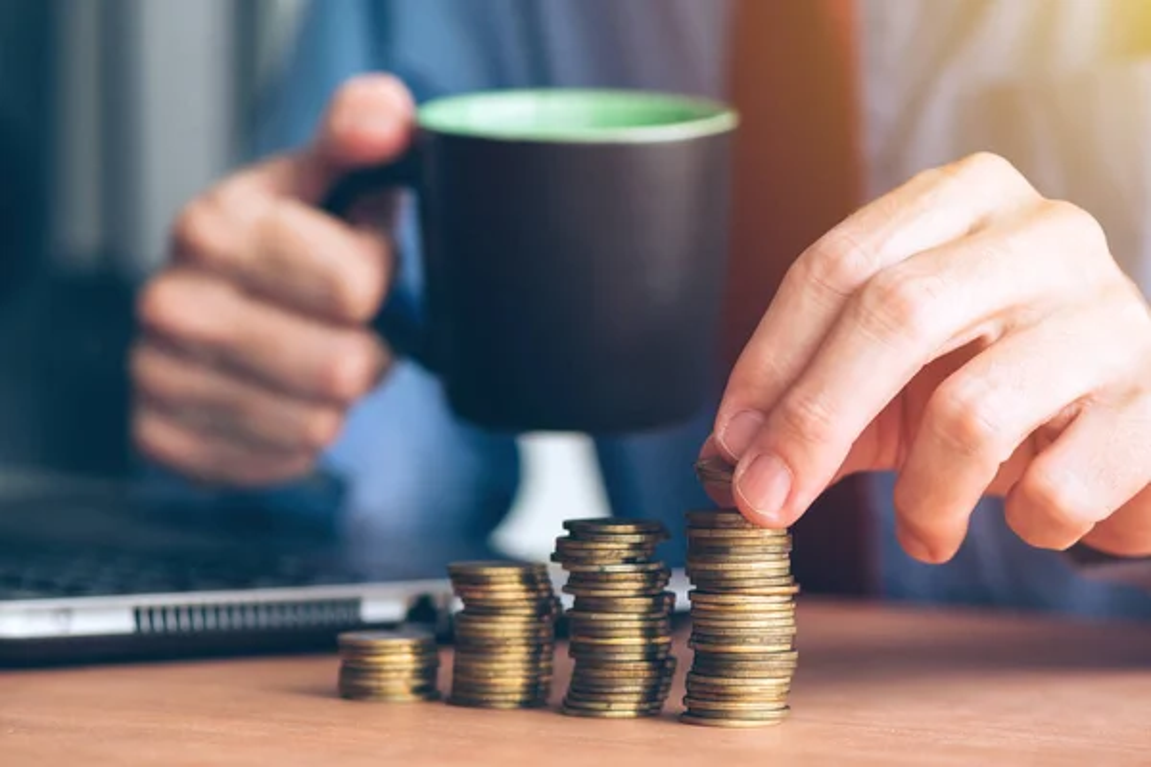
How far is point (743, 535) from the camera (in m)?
0.596
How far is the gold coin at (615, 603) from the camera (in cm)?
60.6
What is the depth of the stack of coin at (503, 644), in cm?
62.0
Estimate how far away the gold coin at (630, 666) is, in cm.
60.5
